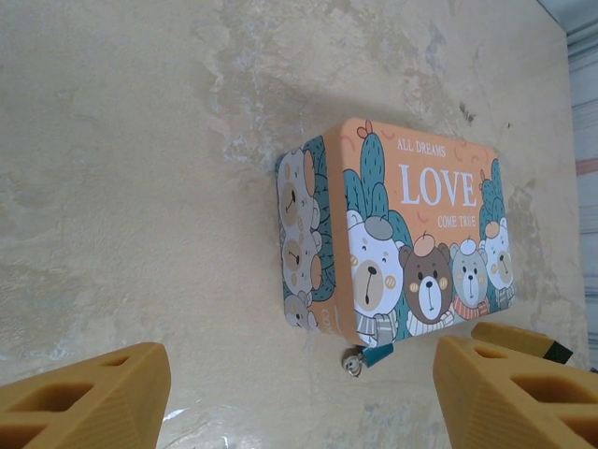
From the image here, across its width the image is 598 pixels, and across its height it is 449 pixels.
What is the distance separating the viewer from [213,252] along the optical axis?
227mm

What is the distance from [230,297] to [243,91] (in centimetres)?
14.0

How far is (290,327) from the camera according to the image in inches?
9.95

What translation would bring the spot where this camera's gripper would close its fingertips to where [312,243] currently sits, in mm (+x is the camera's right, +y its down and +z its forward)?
(8, -23, 130)

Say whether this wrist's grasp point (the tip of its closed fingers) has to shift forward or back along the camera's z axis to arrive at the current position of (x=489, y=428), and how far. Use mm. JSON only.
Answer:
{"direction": "back", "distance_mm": 24}

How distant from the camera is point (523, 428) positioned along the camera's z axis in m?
0.059

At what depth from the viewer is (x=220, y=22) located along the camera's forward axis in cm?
24.8

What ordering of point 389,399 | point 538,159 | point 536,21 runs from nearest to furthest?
point 389,399, point 538,159, point 536,21

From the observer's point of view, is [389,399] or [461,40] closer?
[389,399]

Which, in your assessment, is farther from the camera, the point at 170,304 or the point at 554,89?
the point at 554,89

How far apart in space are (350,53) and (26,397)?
0.325m

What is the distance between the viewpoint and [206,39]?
0.241 metres

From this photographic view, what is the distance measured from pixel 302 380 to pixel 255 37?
0.804 feet

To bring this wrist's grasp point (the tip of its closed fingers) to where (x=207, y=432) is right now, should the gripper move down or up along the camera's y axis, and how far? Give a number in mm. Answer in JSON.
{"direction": "down", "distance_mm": 87}

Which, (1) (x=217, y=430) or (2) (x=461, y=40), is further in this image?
(2) (x=461, y=40)

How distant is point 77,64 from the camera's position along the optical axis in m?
0.195

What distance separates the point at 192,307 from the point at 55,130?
119mm

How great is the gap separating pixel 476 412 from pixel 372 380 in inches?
9.25

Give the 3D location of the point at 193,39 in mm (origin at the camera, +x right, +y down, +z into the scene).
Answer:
(-66, -119, 236)

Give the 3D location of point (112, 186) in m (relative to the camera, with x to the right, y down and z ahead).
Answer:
(-0.100, -0.021, 0.198)

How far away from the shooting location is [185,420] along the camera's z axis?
0.206 meters

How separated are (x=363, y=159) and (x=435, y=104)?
227mm

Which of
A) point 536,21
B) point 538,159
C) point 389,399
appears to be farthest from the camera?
point 536,21

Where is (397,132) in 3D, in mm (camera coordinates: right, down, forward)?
(63, -57, 228)

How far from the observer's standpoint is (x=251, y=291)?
239 mm

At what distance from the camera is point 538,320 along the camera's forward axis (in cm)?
46.6

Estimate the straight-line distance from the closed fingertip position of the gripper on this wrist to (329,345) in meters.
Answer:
0.187
